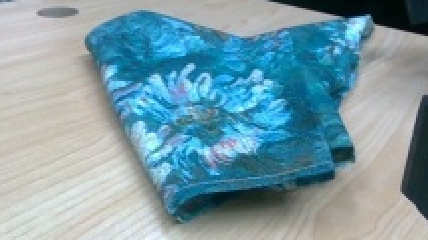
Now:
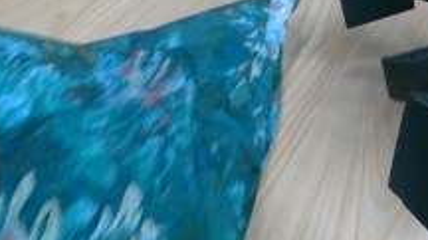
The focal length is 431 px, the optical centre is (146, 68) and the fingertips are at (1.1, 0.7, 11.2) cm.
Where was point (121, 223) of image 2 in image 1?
[250, 80]
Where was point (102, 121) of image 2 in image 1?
[235, 48]
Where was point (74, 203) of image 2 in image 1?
[219, 75]
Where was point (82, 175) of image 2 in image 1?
[224, 66]
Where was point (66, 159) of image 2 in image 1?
[213, 60]
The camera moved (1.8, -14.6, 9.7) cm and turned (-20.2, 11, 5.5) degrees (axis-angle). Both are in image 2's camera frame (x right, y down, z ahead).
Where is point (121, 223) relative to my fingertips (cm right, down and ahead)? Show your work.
Same point in image 1: (250, 80)
Lens distortion: small
Without the rotation = (250, 80) rotated by (20.2, -11, -5.5) degrees = (161, -82)
Parallax in y = -82 - 223 = -305 px
Pixels from centre = -82 - 68 = -150 px
Depth = (focal length · move down - pixels from centre · move ahead) / parallax = (431 · (-14.6) - (-150) · 9.7) / (-305) = (-6292.6 - (-1455)) / (-305) = -4837.6 / (-305) = 15.9 cm
Right of the camera = (x - centre x) · depth / focal length = (121 - 146) · 15.9 / 431 = -0.9 cm
Down from the camera = (y - centre y) · depth / focal length = (223 - 68) · 15.9 / 431 = 5.7 cm
Offset = (right, down, depth) - fingertips = (-0.9, 5.7, 15.9) - (1.1, 0.7, 11.2) = (-2.0, 5.0, 4.7) cm
Between the fingers? no
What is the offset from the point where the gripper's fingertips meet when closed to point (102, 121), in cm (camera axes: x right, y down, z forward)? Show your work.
Same point in image 1: (235, 48)
Lens distortion: small
Without the rotation = (235, 48) rotated by (20.2, -11, -5.5) degrees = (144, -117)
Parallax in y = -117 - 121 = -238 px
Pixels from centre = -117 - 68 = -185 px
Depth = (focal length · move down - pixels from centre · move ahead) / parallax = (431 · (-14.6) - (-185) · 9.7) / (-238) = (-6292.6 - (-1794.5)) / (-238) = -4498.1 / (-238) = 18.9 cm
Right of the camera = (x - centre x) · depth / focal length = (102 - 146) · 18.9 / 431 = -1.9 cm
Down from the camera = (y - centre y) · depth / focal length = (121 - 68) · 18.9 / 431 = 2.3 cm
Offset = (right, down, depth) - fingertips = (-1.9, 2.3, 18.9) - (1.1, 0.7, 11.2) = (-3.0, 1.6, 7.7) cm
Between the fingers? no
